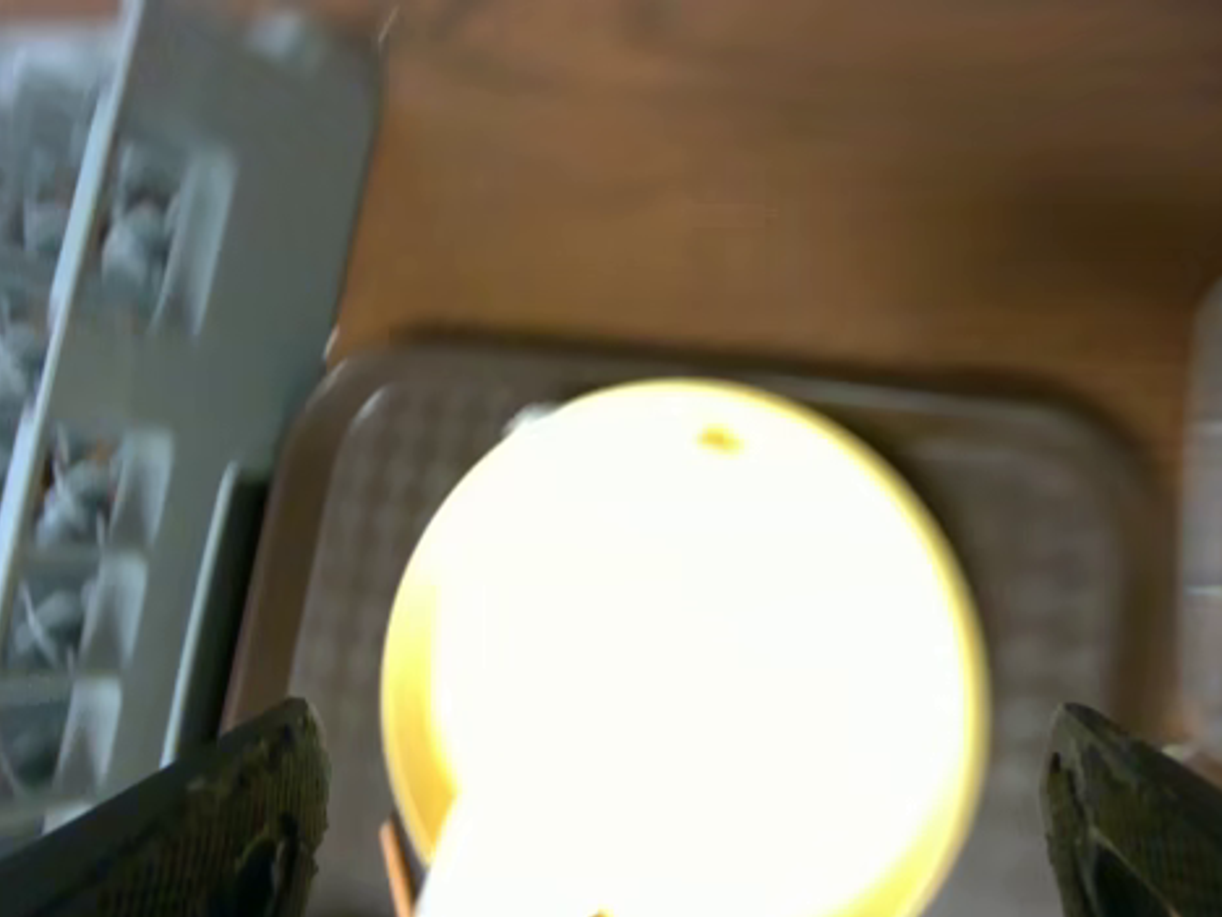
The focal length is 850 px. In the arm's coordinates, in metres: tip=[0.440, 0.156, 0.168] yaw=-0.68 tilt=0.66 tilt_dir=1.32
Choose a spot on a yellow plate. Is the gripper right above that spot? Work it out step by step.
Yellow plate: at (685, 664)
Spot straight below the gripper: (848, 674)
Gap right in the image ≈ -0.050 m
Gap up in the image ≈ 0.002 m
Image right, in the arm's axes = (cos(yaw), sin(yaw)) = (cos(-0.68), sin(-0.68)) = (0.778, -0.629)
Image up, in the arm's axes = (-sin(yaw), cos(yaw)) = (0.629, 0.778)
Move = gap right * image right + gap up * image up = -0.050 * (0.778, -0.629) + 0.002 * (0.629, 0.778) = (-0.038, 0.033) m
Target = tip + move = (0.440, 0.156) + (-0.038, 0.033) = (0.402, 0.189) m
Distance to move = sqrt((-0.038)^2 + 0.033^2) = 0.050 m
Lined up (within 0.02 m)? 0.050 >= 0.02, so no
